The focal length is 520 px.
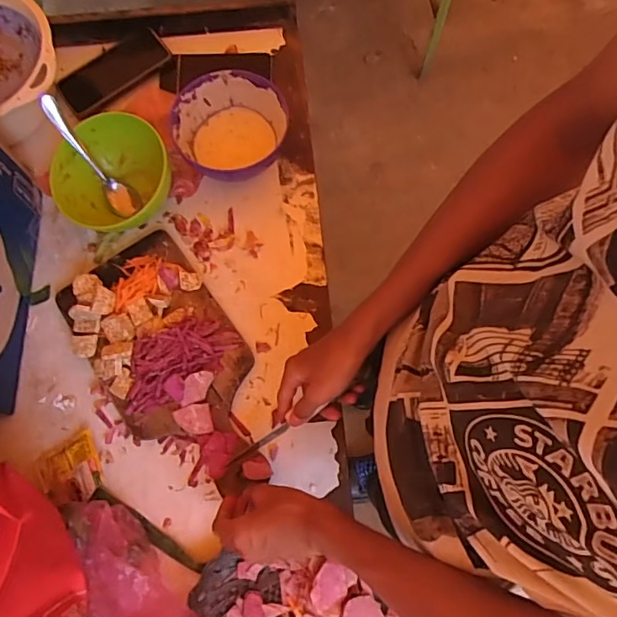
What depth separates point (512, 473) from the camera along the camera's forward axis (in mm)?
282

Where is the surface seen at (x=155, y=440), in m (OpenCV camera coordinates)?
(-0.180, 0.156, 0.616)

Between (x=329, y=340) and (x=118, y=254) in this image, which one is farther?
(x=118, y=254)

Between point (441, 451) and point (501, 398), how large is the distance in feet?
0.235

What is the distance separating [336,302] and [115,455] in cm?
89.3

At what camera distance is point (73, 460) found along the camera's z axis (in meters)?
0.598

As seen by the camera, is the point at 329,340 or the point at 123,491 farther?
the point at 123,491

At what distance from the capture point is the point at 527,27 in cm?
166.1

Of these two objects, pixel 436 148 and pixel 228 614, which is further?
pixel 436 148

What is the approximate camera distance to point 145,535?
56.8 centimetres

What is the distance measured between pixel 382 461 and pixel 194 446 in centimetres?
24.8

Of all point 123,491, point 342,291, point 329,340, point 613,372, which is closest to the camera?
point 613,372

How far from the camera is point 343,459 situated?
609mm

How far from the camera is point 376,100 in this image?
1584 mm

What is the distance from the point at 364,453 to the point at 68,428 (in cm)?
74.3

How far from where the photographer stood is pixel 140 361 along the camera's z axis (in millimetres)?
608

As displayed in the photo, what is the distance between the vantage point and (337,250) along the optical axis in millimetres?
1424

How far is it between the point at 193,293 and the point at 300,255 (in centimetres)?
14.6

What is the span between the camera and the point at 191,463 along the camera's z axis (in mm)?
607

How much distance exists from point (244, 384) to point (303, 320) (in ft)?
0.354

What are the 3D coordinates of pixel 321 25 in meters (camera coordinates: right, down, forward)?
(0.040, -0.877, 1.619)

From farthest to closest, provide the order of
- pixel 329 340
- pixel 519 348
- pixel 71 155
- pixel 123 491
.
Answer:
pixel 71 155, pixel 123 491, pixel 329 340, pixel 519 348

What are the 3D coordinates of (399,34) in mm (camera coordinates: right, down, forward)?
(280, -842, 1602)
